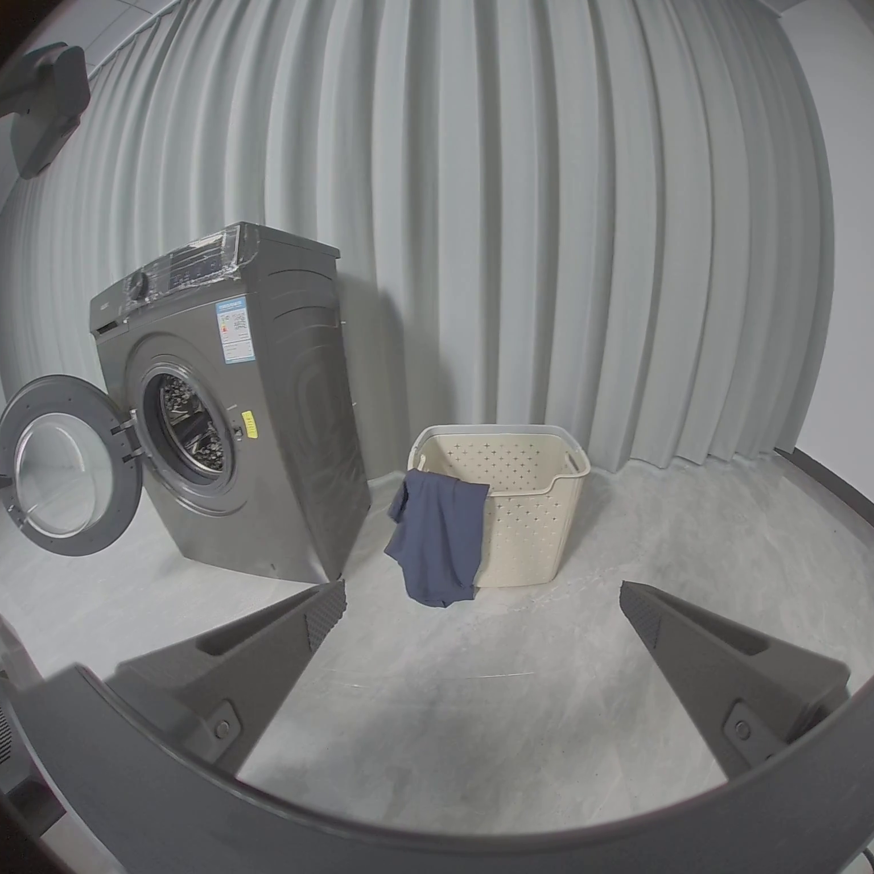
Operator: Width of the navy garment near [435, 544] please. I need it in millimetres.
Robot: about 192 mm
